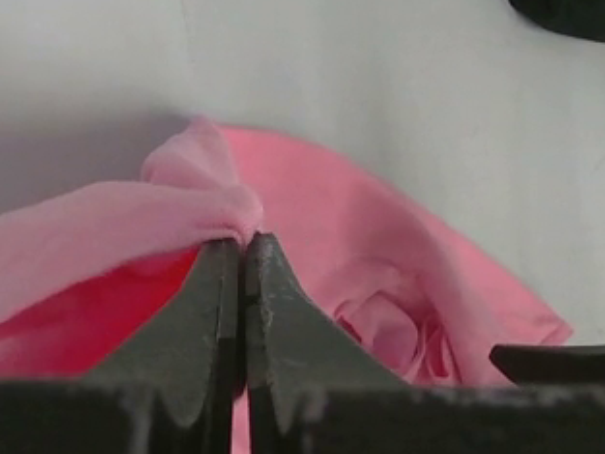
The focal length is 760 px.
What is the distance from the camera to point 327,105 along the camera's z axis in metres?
0.479

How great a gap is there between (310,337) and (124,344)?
2.2cm

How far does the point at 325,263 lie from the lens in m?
0.474

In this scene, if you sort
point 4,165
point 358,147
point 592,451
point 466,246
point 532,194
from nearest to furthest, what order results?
point 592,451 < point 4,165 < point 358,147 < point 466,246 < point 532,194

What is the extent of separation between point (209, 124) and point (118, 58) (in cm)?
6.0

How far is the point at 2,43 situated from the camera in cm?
35.3

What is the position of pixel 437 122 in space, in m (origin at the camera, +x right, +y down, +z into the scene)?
(0.095, -0.075, 0.541)

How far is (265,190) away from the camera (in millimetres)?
445

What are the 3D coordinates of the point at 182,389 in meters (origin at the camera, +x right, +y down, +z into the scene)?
(-0.012, 0.016, 0.076)

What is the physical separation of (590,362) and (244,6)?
0.914 ft

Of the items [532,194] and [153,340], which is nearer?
[153,340]

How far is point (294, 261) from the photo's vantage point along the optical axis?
1.504ft

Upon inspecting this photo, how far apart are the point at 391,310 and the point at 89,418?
47.0 centimetres

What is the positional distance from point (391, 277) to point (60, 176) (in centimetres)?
22.8

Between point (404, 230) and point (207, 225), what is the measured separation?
36.0 cm

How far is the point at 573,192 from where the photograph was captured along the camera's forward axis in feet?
2.088

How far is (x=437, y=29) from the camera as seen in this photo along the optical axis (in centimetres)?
54.5

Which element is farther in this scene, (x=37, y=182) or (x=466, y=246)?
(x=466, y=246)

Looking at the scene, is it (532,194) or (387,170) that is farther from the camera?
(532,194)

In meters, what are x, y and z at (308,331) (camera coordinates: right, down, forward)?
(0.001, 0.013, 0.095)

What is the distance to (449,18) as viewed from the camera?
55.3 centimetres

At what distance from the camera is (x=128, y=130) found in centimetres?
39.4

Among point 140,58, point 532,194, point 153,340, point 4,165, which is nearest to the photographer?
point 153,340
